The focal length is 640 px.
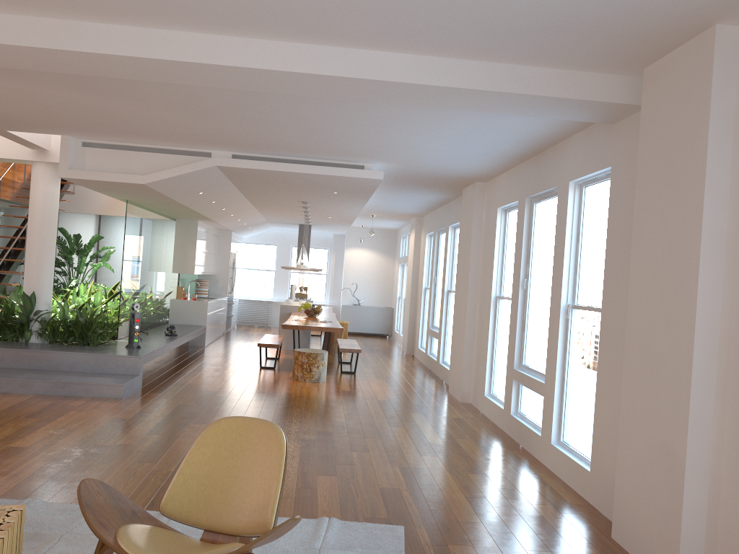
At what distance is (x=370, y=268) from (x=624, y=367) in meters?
12.7

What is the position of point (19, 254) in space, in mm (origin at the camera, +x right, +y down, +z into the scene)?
(-5099, -332, 9334)

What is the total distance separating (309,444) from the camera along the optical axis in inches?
213

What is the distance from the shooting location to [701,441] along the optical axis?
313 centimetres

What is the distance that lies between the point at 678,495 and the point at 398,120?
3285mm

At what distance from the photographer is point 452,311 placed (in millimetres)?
9610

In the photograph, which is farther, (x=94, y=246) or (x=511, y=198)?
(x=94, y=246)

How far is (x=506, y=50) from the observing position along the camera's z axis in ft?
12.1

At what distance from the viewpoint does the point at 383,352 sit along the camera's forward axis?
1261 centimetres

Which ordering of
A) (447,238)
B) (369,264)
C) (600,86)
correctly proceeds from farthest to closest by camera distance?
1. (369,264)
2. (447,238)
3. (600,86)

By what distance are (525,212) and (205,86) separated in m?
3.37

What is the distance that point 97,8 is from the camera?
3.47 metres

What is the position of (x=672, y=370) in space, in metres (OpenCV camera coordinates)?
(1.56, 0.48, 3.29)

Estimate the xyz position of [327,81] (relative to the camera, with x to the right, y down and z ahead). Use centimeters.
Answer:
(-26, -120, 392)

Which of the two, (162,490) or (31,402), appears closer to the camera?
(162,490)

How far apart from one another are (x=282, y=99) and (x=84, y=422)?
3314mm

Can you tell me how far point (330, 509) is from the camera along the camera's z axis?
394 centimetres

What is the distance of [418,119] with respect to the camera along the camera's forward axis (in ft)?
16.4

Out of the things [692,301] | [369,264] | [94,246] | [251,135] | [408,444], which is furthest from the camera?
[369,264]

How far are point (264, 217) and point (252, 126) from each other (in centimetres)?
747

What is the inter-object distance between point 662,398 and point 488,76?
2.09 m

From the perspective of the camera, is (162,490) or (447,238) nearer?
(162,490)

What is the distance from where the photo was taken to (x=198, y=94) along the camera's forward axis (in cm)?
474
